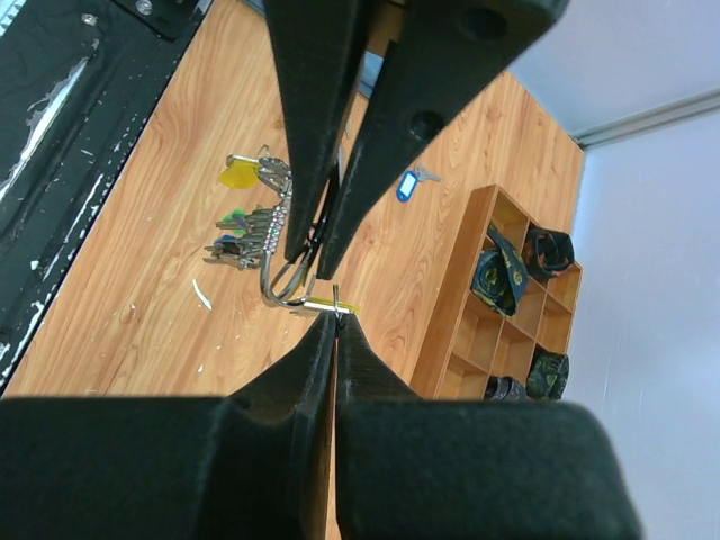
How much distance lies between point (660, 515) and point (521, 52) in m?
0.730

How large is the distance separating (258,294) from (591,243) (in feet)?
2.152

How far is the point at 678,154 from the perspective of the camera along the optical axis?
0.760 m

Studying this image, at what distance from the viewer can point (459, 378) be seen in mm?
621

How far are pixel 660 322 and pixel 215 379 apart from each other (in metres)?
0.660

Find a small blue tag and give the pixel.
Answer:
[405, 186]

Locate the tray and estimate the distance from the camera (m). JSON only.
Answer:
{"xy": [456, 326], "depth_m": 0.564}

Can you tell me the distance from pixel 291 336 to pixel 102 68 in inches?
12.36

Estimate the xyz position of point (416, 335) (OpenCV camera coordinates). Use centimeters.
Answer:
(8.0, 9.2, 58.7)

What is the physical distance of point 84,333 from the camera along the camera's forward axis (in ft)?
1.208

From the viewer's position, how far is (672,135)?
78.4cm

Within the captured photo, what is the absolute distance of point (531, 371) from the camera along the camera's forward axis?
64.2 centimetres

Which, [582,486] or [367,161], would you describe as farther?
[367,161]

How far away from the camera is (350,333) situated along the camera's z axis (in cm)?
12.1

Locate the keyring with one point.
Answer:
[276, 295]

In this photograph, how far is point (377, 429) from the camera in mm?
32

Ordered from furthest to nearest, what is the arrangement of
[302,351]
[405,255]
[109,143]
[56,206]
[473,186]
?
[473,186] > [405,255] > [109,143] > [56,206] > [302,351]

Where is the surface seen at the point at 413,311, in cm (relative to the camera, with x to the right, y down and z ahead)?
(7.6, 5.9, 58.7)

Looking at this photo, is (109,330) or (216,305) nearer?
(109,330)

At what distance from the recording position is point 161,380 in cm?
40.1
